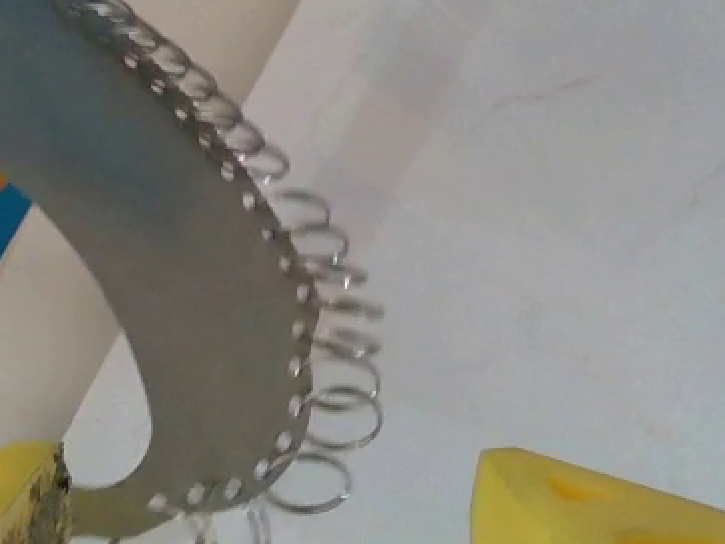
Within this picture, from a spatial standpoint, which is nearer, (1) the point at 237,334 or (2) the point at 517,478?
(2) the point at 517,478

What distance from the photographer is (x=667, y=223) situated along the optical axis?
34.7 centimetres

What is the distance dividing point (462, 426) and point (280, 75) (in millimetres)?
497

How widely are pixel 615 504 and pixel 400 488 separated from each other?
31.9 cm

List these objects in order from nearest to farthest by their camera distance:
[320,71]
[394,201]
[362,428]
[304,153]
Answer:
[362,428], [394,201], [304,153], [320,71]

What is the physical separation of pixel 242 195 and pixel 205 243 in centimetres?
1.3

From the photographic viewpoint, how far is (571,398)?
0.342 m

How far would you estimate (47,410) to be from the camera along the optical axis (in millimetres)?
803

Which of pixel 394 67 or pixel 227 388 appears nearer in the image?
pixel 227 388

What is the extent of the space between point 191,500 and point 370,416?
251 millimetres

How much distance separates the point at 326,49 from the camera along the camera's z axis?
0.724 m

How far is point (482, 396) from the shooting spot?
378 millimetres

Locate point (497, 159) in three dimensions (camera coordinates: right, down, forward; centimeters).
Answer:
(7.4, -6.4, 45.2)

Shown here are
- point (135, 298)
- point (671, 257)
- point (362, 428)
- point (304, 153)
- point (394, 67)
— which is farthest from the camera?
point (304, 153)

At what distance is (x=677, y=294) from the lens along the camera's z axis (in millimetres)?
327

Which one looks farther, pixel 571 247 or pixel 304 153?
pixel 304 153

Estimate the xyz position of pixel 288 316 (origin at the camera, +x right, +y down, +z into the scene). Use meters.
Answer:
(-0.017, 0.010, 0.179)

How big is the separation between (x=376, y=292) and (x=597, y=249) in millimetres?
149

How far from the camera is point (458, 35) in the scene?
1.807ft

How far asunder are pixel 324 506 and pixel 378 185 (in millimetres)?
221

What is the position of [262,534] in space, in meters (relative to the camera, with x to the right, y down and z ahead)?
(-0.057, 0.146, 0.449)

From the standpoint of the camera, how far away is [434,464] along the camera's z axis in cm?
38.1

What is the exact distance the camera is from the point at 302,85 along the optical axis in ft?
2.375
